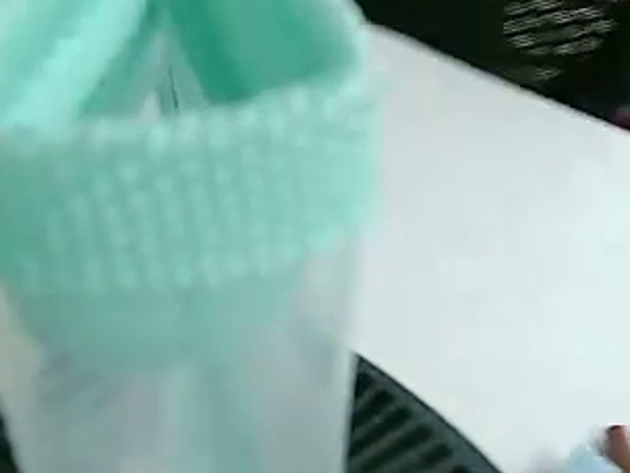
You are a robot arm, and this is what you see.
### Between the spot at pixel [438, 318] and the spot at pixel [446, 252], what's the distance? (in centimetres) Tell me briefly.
About 3.7 centimeters, straight-line.

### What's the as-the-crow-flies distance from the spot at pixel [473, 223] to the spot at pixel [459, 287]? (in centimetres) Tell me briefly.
Roughly 4.1 centimeters in a straight line.

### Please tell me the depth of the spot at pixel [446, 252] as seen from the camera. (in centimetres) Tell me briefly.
Maybe 41.0 centimeters.

